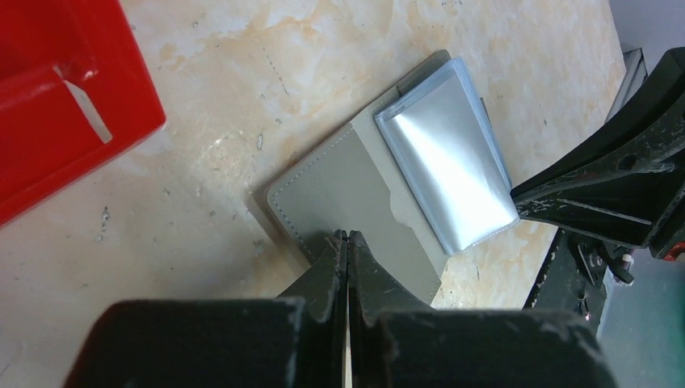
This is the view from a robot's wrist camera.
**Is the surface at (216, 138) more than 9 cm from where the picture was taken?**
yes

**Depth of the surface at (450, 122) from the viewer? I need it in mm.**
190

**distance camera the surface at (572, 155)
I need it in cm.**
20.4

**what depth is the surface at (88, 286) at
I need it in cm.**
10.7

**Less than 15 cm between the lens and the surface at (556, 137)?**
no

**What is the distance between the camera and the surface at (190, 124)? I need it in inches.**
5.0

